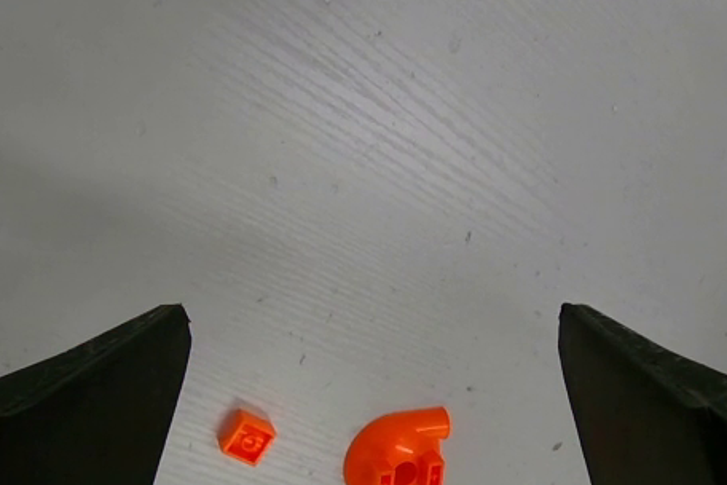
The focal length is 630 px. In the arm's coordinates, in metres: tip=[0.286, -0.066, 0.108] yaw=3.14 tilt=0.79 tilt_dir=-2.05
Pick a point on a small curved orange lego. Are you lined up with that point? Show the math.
Small curved orange lego: pixel (394, 463)
Spot straight below the gripper: (270, 245)
Error right in the image ≈ 0.046 m
Error up in the image ≈ -0.098 m
Image right, in the arm's axes = (cos(yaw), sin(yaw)) = (cos(3.14), sin(3.14)) = (-1.000, 0.002)
Image up, in the arm's axes = (-sin(yaw), cos(yaw)) = (-0.002, -1.000)
Move = error right × image right + error up × image up = 0.046 × (-1.000, 0.002) + (-0.098) × (-0.002, -1.000) = (-0.046, 0.098) m
Target = tip + move = (0.286, -0.066) + (-0.046, 0.098) = (0.240, 0.032) m
Distance to move = √((-0.046)² + 0.098²) = 0.108 m
Lined up (within 0.02 m)? 0.108 ≥ 0.02, so no
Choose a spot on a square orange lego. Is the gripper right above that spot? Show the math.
Square orange lego: pixel (246, 436)
Spot straight below the gripper: (270, 245)
Error right in the image ≈ -0.015 m
Error up in the image ≈ -0.073 m
Image right, in the arm's axes = (cos(yaw), sin(yaw)) = (cos(3.14), sin(3.14)) = (-1.000, 0.002)
Image up, in the arm's axes = (-sin(yaw), cos(yaw)) = (-0.002, -1.000)
Move = error right × image right + error up × image up = -0.015 × (-1.000, 0.002) + (-0.073) × (-0.002, -1.000) = (0.015, 0.073) m
Target = tip + move = (0.286, -0.066) + (0.015, 0.073) = (0.301, 0.007) m
Distance to move = √(0.015² + 0.073²) = 0.075 m
Lined up (within 0.02 m)? 0.075 ≥ 0.02, so no
